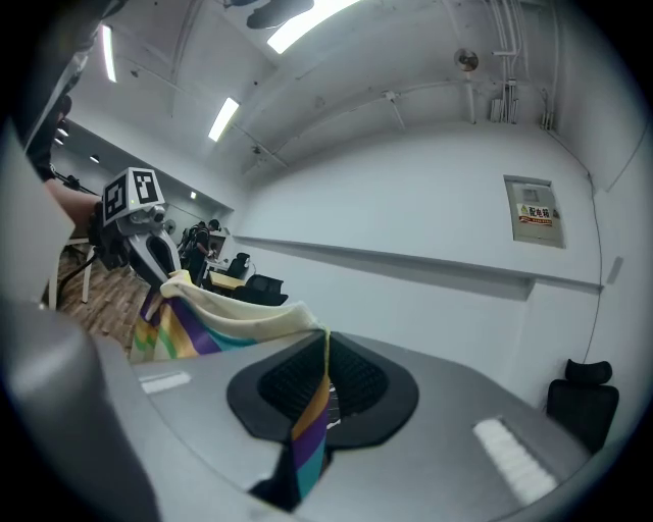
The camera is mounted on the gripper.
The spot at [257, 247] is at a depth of 266.4 centimetres.
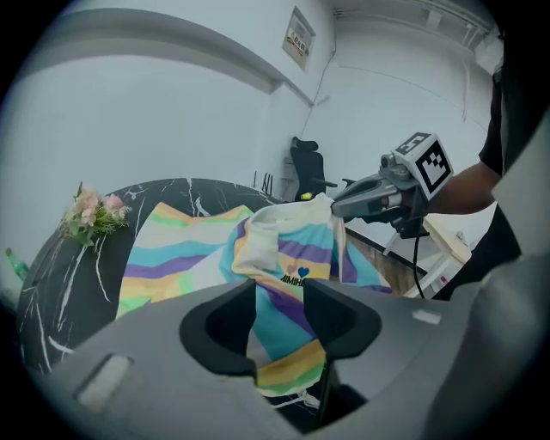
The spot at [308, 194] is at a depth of 129.5 centimetres.
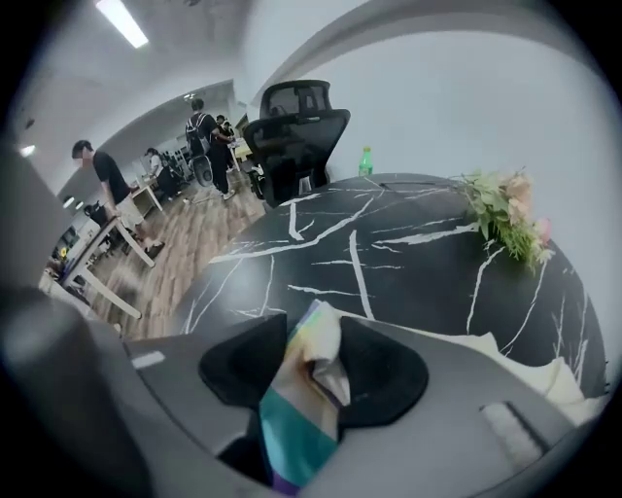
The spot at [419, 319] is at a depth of 10.0 centimetres.
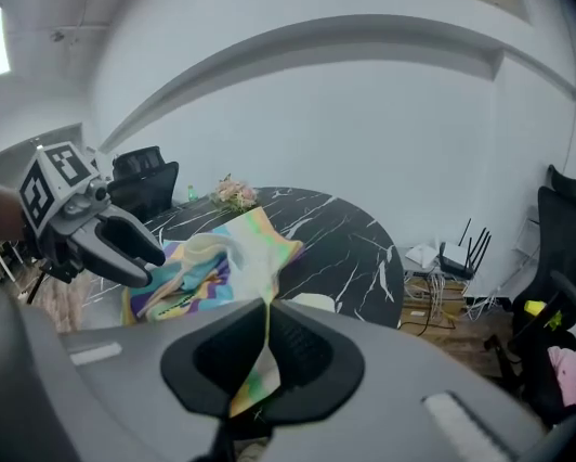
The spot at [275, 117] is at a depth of 79.7 centimetres.
